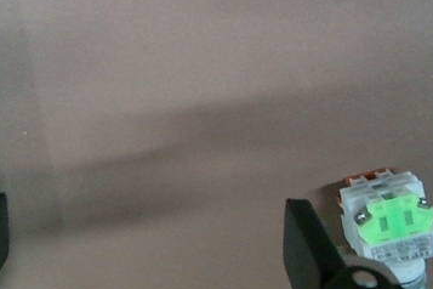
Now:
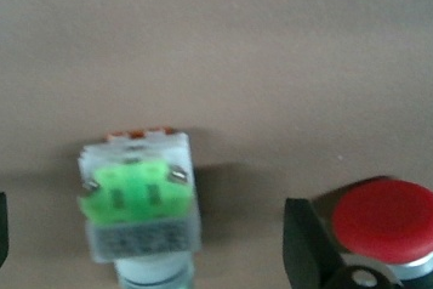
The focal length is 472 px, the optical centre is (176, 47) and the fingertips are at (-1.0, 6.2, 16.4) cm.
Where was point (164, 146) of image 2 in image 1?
[402, 182]
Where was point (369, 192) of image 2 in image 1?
out of view
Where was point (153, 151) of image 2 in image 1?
[397, 187]
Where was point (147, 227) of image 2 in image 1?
[405, 242]
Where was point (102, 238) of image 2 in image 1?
[374, 253]
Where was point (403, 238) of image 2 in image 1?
out of view
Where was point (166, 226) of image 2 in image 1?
[419, 239]
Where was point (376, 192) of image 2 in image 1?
out of view
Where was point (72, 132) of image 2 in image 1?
[319, 181]
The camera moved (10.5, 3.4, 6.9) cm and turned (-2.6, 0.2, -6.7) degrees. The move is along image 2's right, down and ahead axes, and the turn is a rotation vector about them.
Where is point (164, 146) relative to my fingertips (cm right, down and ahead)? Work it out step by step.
Same point in image 1: (402, 182)
Lens distortion: small
Without the rotation = (402, 182) rotated by (2.6, -0.2, 6.7) degrees = (381, 184)
Parallax in x = 381 − 164 = 217 px
Pixels from centre = 381 − 176 = 205 px
Depth = (focal length × move right − pixels from centre × move ahead) ÷ parallax = (472 × 10.5 − 205 × 6.9) ÷ 217 = (4956 − 1414.5) ÷ 217 = 3541.5 ÷ 217 = 16.3 cm
Right of the camera = (x − centre x) × depth ÷ focal length = (164 − 176) × 16.3 ÷ 472 = -0.4 cm
Down from the camera = (y − centre y) × depth ÷ focal length = (146 − 47) × 16.3 ÷ 472 = 3.4 cm
From the fingertips = (right, down, depth) − fingertips = (-0.4, 3.4, 16.3) − (-1.0, 6.2, 16.4) = (0.6, -2.8, -0.1) cm
Between the fingers? no
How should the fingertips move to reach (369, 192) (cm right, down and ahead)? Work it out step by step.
Same point in image 1: out of view, so can't triangulate
Depth ≈ 17.3 cm
Right of the camera = (x − centre x) × depth ÷ focal length = (369 − 176) × 17.3 ÷ 472 = 7.1 cm
Down from the camera = (y − centre y) × depth ÷ focal length = (192 − 47) × 17.3 ÷ 472 = 5.3 cm
From the fingertips = (right, down, depth) − fingertips = (7.1, 5.3, 17.3) − (-1.0, 6.2, 16.4) = (8.1, -0.9, 0.9) cm
Between the fingers? no
